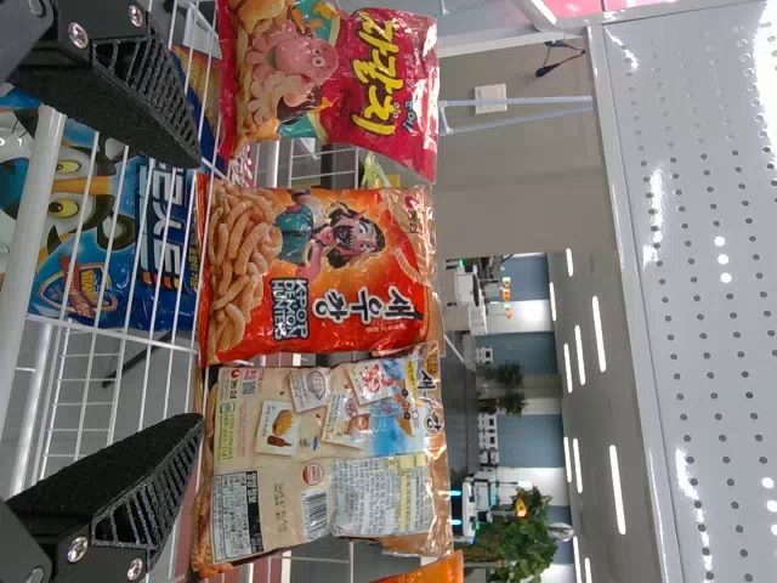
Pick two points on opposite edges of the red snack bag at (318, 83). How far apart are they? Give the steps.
Real size ≈ 20.3 cm
Edges: (226, 72), (436, 97)
Apparent size = √((436 − 226)² + (97 − 72)²) = 211 px
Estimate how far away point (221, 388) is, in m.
0.38
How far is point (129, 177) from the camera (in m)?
0.42
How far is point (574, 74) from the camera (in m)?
1.74
